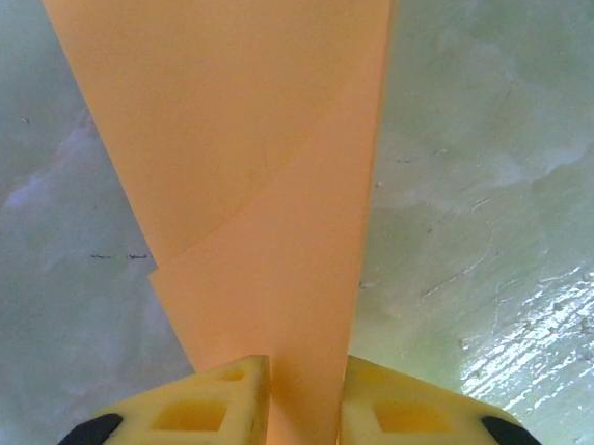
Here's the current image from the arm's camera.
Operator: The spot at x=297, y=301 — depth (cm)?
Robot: The spot at x=297, y=301 sits about 10.5 cm away.
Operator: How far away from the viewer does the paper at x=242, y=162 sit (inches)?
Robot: Around 4.3 in.
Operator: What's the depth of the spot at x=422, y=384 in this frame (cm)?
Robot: Roughly 7.5 cm.
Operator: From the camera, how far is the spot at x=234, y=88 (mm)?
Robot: Depth: 110 mm.
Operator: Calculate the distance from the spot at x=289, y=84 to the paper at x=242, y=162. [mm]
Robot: I'd say 24 mm.
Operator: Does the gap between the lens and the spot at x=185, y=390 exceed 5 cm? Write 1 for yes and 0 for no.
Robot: 1
